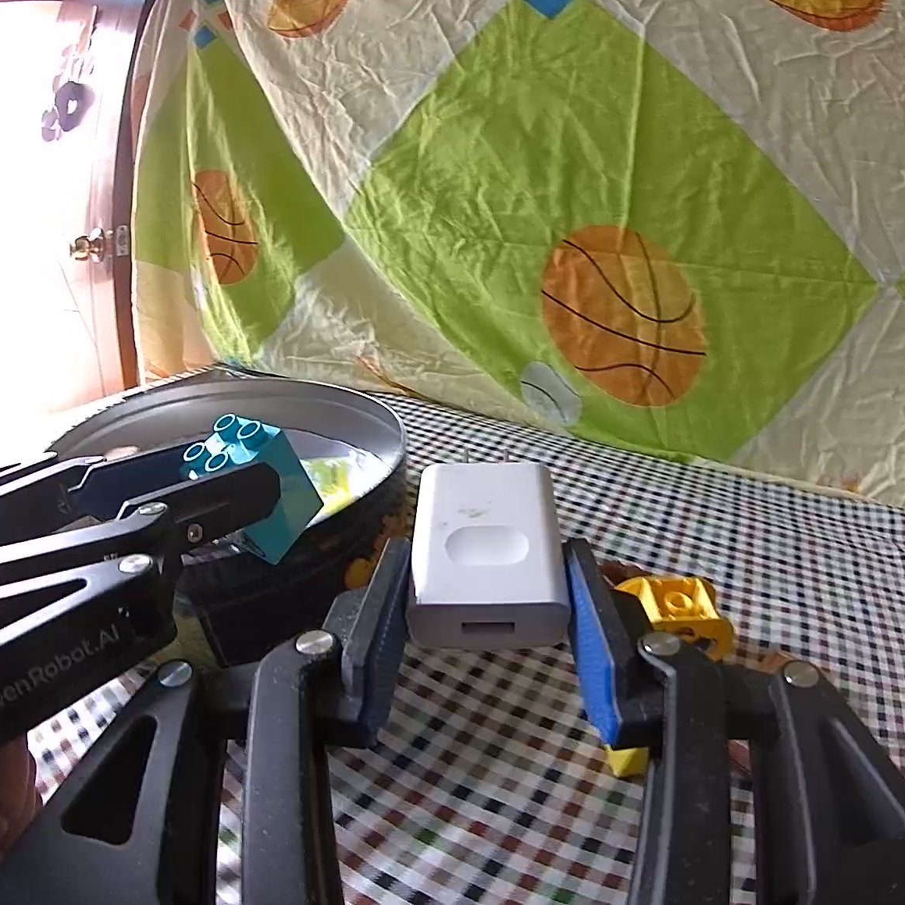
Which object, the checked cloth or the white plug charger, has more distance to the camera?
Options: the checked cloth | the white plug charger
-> the checked cloth
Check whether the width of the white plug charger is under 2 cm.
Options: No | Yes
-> No
